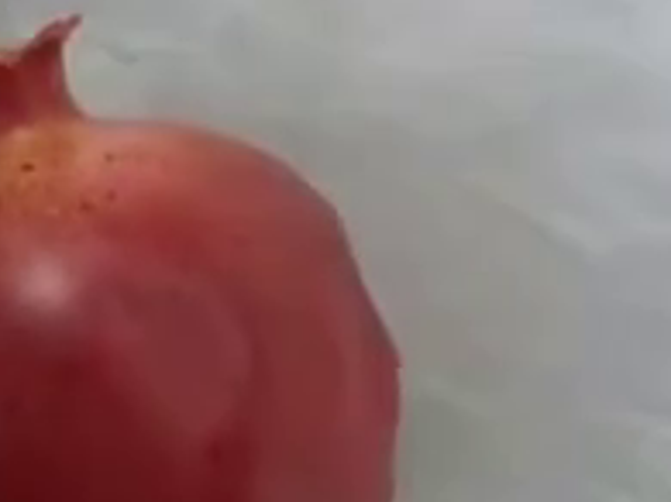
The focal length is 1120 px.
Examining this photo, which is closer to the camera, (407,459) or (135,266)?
(135,266)

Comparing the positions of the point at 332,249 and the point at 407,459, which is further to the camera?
the point at 407,459

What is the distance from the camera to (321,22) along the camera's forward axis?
18.3cm

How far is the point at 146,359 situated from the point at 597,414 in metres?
0.088

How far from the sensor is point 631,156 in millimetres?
181

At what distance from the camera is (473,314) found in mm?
185

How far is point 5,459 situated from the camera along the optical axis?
0.120m

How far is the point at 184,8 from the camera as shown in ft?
0.606

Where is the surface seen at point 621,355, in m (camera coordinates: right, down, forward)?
(0.042, 0.016, 0.184)

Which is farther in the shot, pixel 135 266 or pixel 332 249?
pixel 332 249

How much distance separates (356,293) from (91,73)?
0.220 ft

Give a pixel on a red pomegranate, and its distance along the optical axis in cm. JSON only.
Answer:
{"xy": [91, 400], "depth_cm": 11.9}

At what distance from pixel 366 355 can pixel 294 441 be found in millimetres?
20

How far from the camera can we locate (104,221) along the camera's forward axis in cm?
12.5

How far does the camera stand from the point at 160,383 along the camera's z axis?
0.121 meters

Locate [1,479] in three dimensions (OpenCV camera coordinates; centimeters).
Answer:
(-3.7, 2.5, 12.0)

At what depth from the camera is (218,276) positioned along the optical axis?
12.7cm

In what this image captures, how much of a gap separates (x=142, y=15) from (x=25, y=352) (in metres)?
0.082
